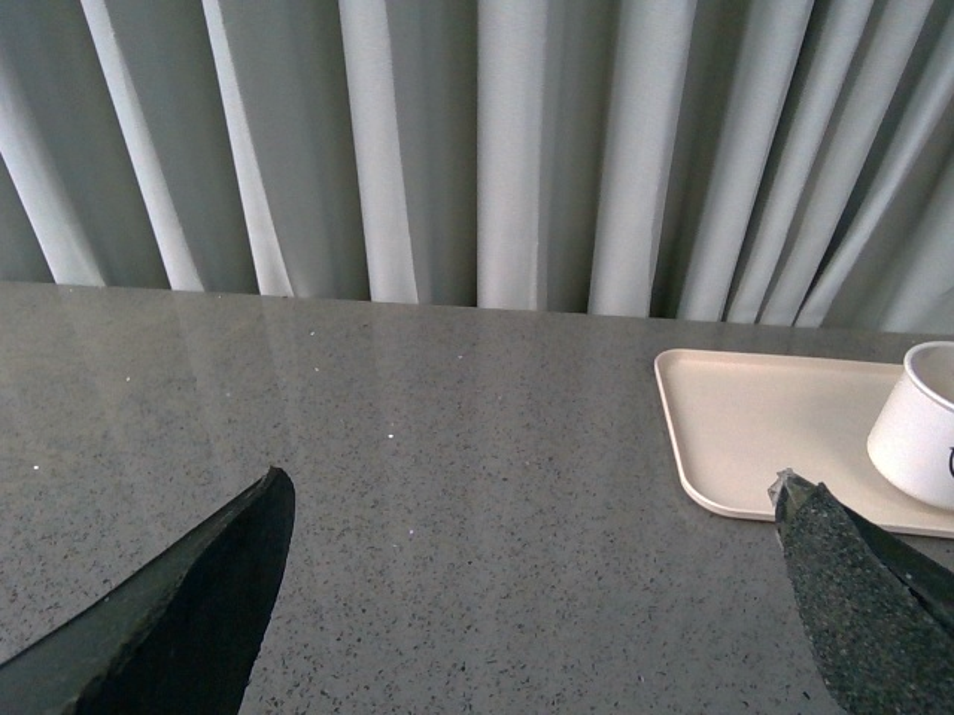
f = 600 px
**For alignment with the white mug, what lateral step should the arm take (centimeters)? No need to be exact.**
28 right

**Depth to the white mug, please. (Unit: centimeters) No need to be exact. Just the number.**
38

